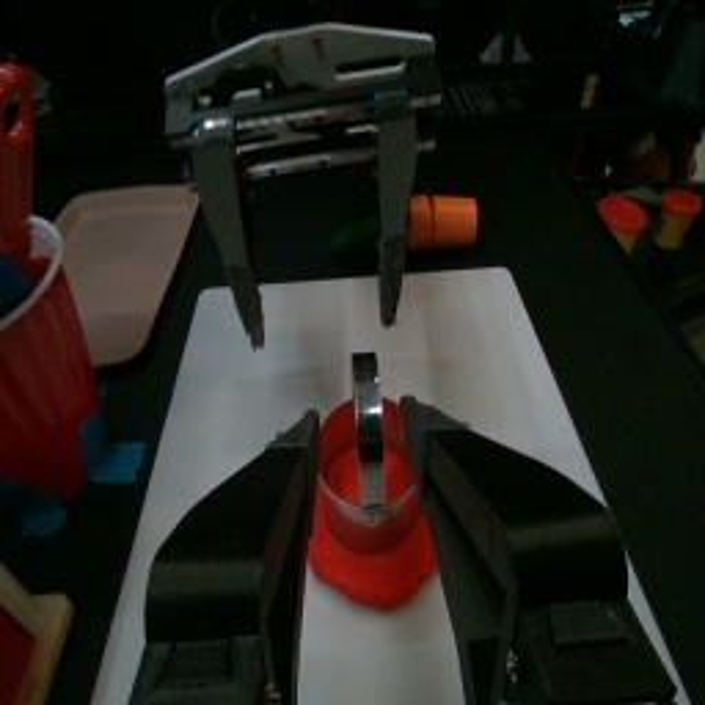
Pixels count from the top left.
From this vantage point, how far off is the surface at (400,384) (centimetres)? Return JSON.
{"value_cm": 31.1}
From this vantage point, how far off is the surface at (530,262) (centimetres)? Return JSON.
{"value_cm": 38.4}
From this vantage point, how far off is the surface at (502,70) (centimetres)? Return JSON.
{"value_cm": 55.4}
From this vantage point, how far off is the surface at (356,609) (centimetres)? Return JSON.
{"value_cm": 22.2}
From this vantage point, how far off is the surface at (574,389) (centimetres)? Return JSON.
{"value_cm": 30.2}
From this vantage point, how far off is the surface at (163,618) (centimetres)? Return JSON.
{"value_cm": 6.9}
